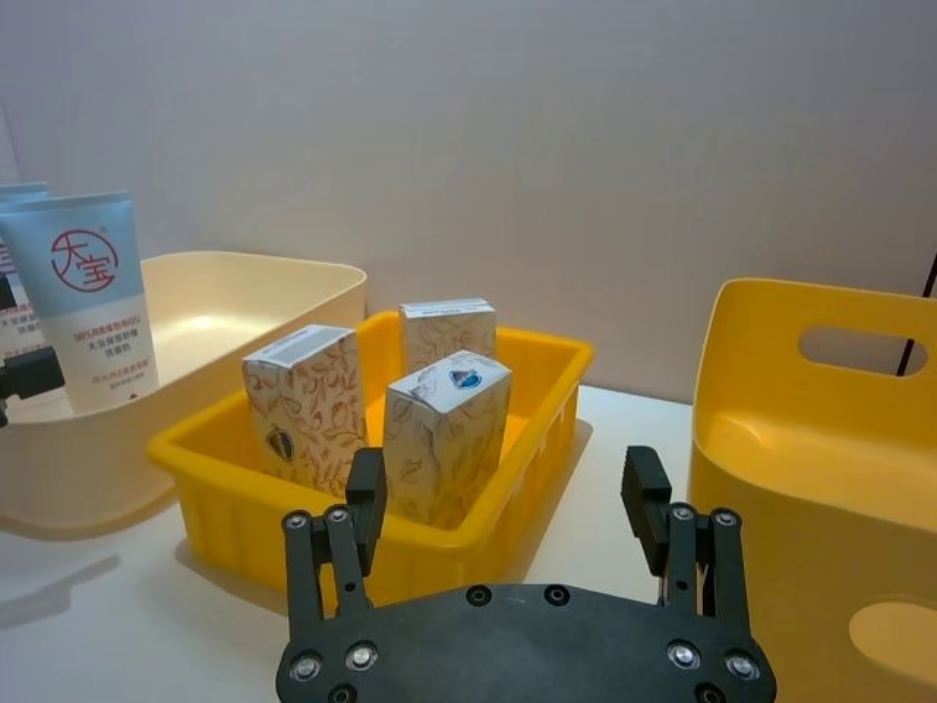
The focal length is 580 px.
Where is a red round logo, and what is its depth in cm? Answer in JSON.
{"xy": [82, 255], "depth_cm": 34.6}
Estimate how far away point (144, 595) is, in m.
0.288
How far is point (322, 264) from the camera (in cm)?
58.4
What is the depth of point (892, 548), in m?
0.171
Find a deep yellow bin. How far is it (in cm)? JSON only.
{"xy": [822, 450], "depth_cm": 42.9}
